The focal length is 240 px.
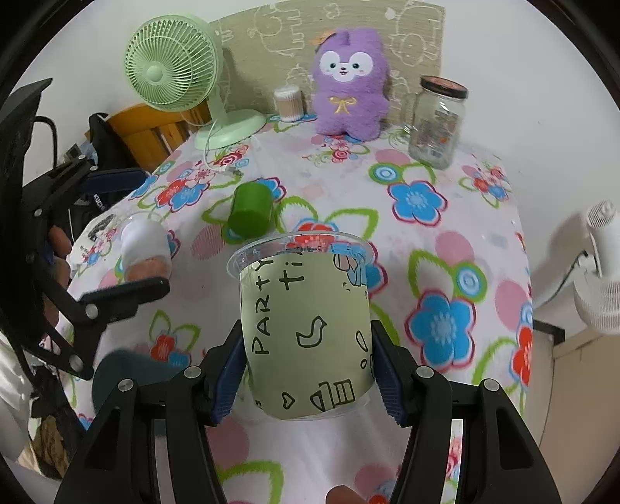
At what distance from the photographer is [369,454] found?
5.81 inches

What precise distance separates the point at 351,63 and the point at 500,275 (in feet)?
1.255

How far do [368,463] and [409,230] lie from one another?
248 millimetres

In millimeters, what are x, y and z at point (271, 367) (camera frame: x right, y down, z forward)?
(-13, 38, 81)

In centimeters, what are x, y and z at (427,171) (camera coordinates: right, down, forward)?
(18.6, -14.6, 31.9)

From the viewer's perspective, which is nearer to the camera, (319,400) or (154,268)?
(319,400)

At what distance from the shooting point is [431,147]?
29.3cm

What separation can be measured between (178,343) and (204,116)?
0.588m

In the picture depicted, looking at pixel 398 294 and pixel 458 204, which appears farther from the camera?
pixel 458 204

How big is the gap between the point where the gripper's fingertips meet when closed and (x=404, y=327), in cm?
11.8

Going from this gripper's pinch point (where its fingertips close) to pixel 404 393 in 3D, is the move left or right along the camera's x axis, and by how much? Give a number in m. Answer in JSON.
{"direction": "right", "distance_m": 0.031}

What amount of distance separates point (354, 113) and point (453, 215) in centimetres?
22.9

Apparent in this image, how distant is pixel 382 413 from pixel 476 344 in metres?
0.114

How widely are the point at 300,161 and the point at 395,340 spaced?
29.8 cm

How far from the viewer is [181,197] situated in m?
0.353

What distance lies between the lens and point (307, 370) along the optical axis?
3.07 inches

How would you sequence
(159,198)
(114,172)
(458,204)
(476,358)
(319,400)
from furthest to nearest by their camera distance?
(159,198) > (458,204) > (476,358) > (114,172) > (319,400)

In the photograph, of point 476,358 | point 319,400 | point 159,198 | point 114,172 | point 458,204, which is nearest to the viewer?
point 319,400

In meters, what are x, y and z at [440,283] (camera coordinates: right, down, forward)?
(0.138, 0.019, 0.222)

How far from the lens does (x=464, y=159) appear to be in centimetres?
33.4

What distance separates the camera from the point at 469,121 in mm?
328

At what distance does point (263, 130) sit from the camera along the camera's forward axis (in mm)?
444

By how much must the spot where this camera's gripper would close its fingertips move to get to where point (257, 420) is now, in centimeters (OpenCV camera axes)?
(-4.6, 10.0, 4.5)

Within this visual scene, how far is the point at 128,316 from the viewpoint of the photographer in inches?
4.13

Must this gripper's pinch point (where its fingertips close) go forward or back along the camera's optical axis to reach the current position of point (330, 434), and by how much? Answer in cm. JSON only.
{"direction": "forward", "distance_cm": 3.3}

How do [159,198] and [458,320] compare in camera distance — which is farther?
[159,198]

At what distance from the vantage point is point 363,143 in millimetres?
377
